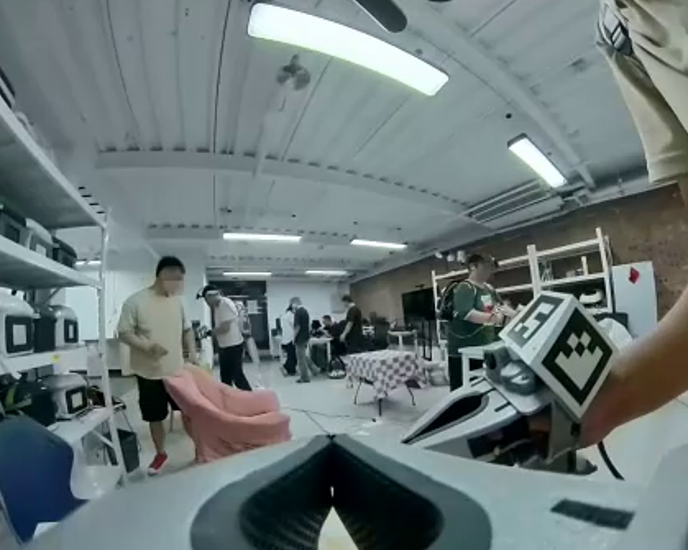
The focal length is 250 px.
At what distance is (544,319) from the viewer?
0.17 meters

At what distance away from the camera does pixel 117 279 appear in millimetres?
3930

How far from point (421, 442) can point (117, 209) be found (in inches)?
156.83

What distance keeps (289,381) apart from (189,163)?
12.540 ft

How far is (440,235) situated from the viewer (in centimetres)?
508.5

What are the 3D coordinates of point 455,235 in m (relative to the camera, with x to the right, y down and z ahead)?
(2.245, -0.831, 4.866)

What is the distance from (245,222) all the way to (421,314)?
3.94m

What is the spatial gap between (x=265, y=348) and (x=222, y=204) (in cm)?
307.7

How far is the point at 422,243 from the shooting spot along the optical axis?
16.952 feet

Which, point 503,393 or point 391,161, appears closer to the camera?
point 503,393

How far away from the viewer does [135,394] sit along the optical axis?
287.7 cm

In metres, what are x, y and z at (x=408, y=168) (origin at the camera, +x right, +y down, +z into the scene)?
(0.810, -1.361, 3.064)

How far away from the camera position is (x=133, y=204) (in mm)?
2860

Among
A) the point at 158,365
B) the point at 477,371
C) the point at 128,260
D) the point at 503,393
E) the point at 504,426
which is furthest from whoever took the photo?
the point at 128,260

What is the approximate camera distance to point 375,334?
545.1 cm

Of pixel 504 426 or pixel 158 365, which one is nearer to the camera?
pixel 504 426

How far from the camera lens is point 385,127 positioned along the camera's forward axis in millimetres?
2334
